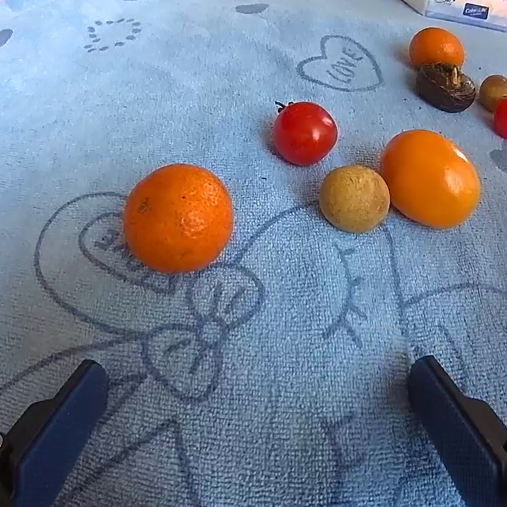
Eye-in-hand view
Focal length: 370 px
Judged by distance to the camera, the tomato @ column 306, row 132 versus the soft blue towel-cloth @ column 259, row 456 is farther.
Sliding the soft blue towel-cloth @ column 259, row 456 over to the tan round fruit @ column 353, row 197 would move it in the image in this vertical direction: up.
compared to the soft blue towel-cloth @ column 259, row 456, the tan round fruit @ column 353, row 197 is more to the right in this shot.
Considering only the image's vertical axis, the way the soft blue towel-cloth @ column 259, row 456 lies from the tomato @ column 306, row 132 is down.
